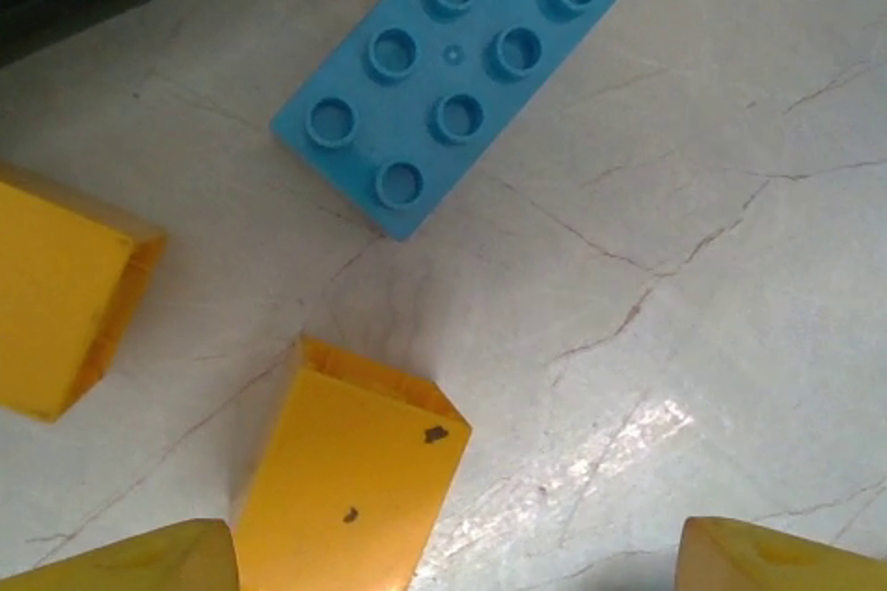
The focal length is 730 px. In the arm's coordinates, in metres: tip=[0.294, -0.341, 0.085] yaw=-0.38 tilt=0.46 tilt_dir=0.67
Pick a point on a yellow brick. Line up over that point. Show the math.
Yellow brick: at (353, 485)
Going straight down, the gripper lands at: (407, 478)
Offset right in the picture ≈ -0.009 m
Offset up in the picture ≈ 0.000 m
Picture right, in the arm's axes = (cos(yaw), sin(yaw)) = (cos(-0.38), sin(-0.38)) = (0.929, -0.371)
Picture up, in the arm's axes = (-sin(yaw), cos(yaw)) = (0.371, 0.929)
Move = offset right × picture right + offset up × picture up = -0.009 × (0.929, -0.371) + 0.000 × (0.371, 0.929) = (-0.008, 0.003) m
New position = tip + move = (0.294, -0.341) + (-0.008, 0.003) = (0.286, -0.338) m
Length of the move = √((-0.008)² + 0.003²) = 0.009 m
Lined up already (within 0.02 m)? 0.009 < 0.02, so yes
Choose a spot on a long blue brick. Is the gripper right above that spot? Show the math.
Long blue brick: at (446, 54)
Going straight down, the gripper lands at: (407, 478)
Offset right in the picture ≈ 0.011 m
Offset up in the picture ≈ 0.073 m
Picture right, in the arm's axes = (cos(yaw), sin(yaw)) = (cos(-0.38), sin(-0.38)) = (0.929, -0.371)
Picture up, in the arm's axes = (-sin(yaw), cos(yaw)) = (0.371, 0.929)
Move = offset right × picture right + offset up × picture up = 0.011 × (0.929, -0.371) + 0.073 × (0.371, 0.929) = (0.037, 0.064) m
New position = tip + move = (0.294, -0.341) + (0.037, 0.064) = (0.331, -0.277) m
Length of the move = √(0.037² + 0.064²) = 0.074 m
Lined up (within 0.02 m)? 0.074 ≥ 0.02, so no
